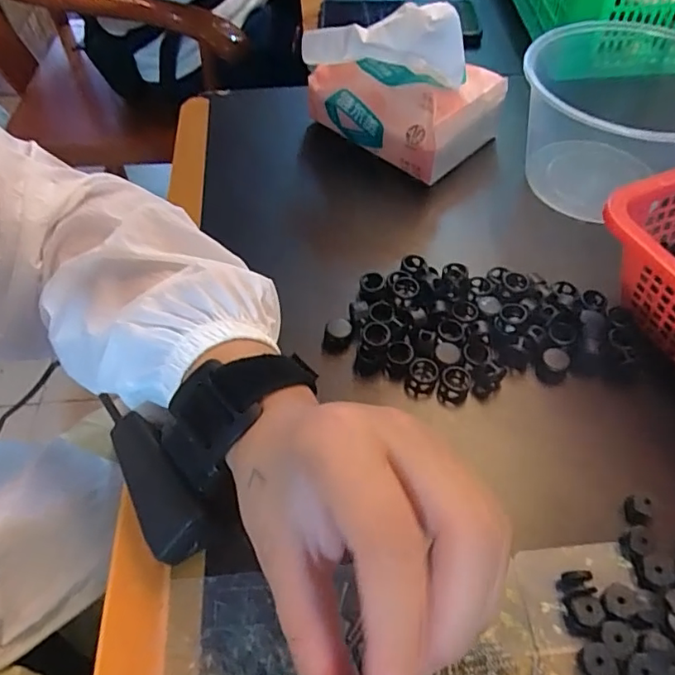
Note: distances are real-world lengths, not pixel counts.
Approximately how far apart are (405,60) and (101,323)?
0.897ft

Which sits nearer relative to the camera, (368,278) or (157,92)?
(368,278)

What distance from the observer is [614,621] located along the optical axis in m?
0.229

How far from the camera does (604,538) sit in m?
0.260

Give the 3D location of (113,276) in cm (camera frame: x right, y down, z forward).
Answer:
(-12.0, -3.3, 28.7)

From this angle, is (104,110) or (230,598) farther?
(104,110)

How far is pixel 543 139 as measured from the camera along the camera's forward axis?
1.418 ft

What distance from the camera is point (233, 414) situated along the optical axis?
0.224 m

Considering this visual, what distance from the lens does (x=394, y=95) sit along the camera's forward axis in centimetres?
40.6

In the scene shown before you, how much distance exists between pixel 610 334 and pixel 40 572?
1.280 ft

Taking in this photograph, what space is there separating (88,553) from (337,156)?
0.364m

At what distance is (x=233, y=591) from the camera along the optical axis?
0.804 ft

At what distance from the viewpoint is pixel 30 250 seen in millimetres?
296

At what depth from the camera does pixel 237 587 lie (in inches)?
9.70

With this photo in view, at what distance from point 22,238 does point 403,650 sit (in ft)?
0.924

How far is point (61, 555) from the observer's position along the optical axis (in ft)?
1.165

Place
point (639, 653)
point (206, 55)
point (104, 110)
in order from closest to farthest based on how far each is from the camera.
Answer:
point (639, 653) < point (206, 55) < point (104, 110)

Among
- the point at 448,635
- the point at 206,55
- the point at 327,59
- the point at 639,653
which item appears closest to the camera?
the point at 448,635

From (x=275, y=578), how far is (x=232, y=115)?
0.441 metres

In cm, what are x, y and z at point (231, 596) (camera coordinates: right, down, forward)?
(-4.8, 11.8, 24.4)

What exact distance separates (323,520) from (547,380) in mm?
192

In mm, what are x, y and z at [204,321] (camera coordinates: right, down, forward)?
(-66, -8, 265)

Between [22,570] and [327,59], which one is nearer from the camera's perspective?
[22,570]
